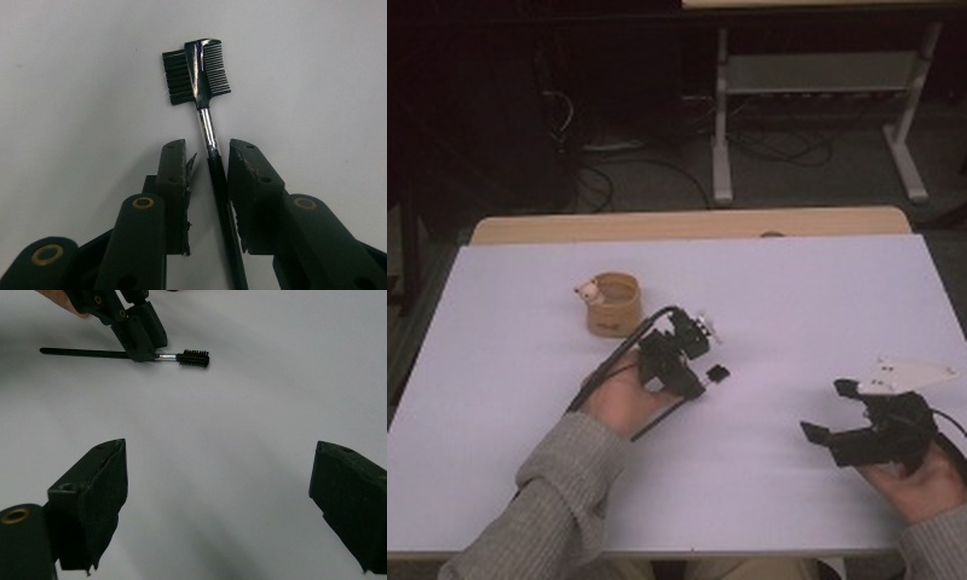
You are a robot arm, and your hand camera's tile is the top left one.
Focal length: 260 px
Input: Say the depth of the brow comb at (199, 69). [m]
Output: 0.115 meters
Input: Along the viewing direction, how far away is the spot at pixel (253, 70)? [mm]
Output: 119 millimeters
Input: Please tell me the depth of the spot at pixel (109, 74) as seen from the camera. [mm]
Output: 118 millimeters
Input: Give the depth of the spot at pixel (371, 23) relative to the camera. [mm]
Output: 122 millimeters
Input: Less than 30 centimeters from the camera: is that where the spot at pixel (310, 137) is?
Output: yep
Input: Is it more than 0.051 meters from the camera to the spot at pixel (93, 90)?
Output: yep
